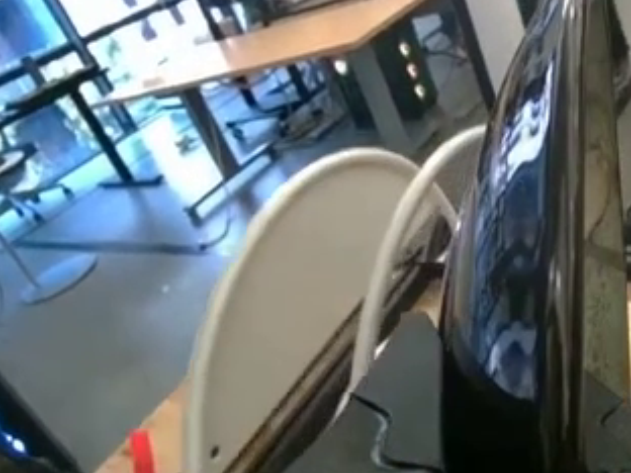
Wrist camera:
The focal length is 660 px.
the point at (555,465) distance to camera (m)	0.06
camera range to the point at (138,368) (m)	2.55
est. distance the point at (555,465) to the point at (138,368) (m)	2.61
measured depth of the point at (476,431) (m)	0.07
